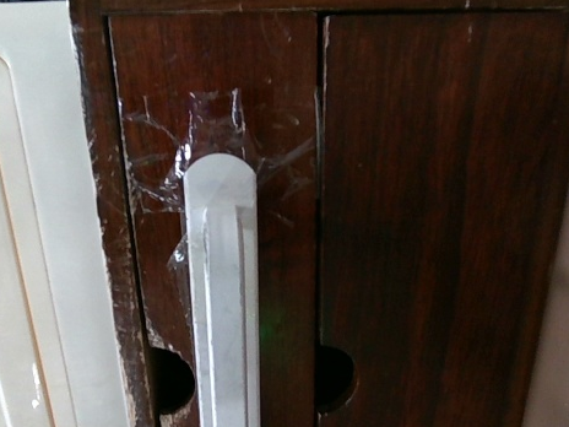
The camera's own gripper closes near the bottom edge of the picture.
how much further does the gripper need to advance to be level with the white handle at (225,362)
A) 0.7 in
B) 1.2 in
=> B
